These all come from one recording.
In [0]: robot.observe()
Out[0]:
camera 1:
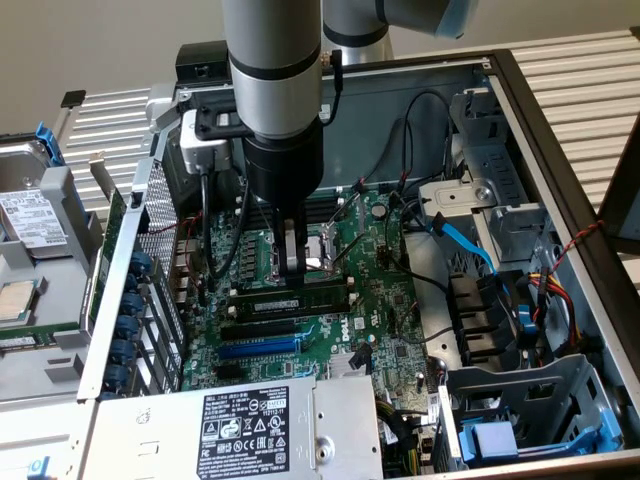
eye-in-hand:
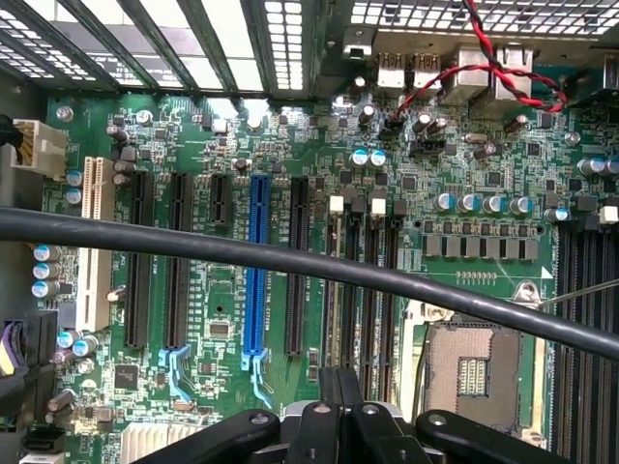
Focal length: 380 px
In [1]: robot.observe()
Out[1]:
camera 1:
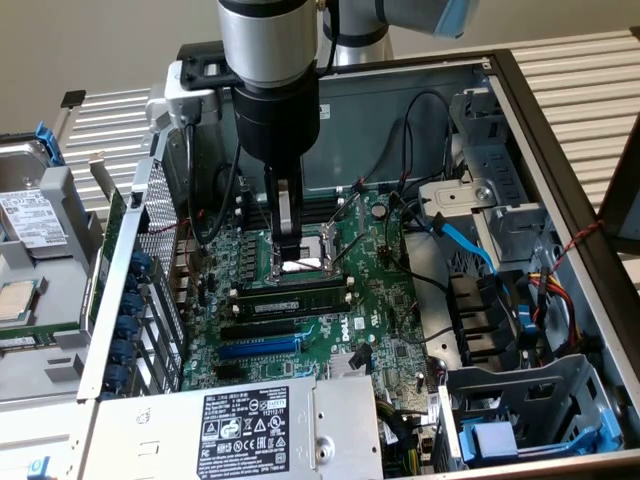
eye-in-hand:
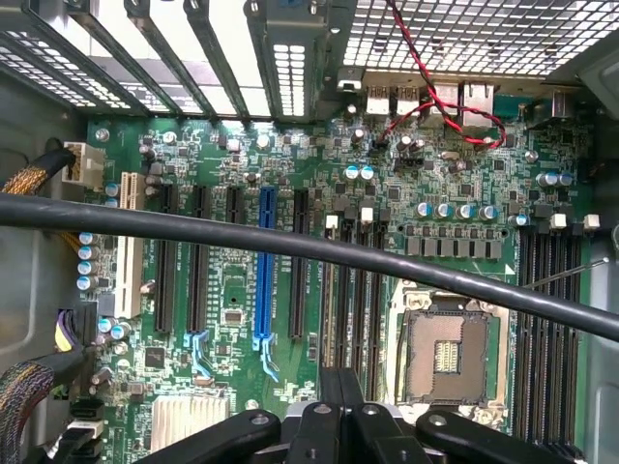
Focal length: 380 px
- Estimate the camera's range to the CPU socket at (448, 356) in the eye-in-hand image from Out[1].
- 240 millimeters
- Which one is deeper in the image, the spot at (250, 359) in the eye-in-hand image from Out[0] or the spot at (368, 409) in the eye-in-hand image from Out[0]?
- the spot at (250, 359) in the eye-in-hand image from Out[0]
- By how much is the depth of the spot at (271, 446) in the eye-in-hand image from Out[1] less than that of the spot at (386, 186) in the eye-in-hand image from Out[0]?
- 107 millimeters
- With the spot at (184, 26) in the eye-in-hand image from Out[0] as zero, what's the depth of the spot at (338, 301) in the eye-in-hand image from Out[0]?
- 58 millimeters
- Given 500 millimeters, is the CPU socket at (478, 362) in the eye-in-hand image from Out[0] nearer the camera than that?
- yes
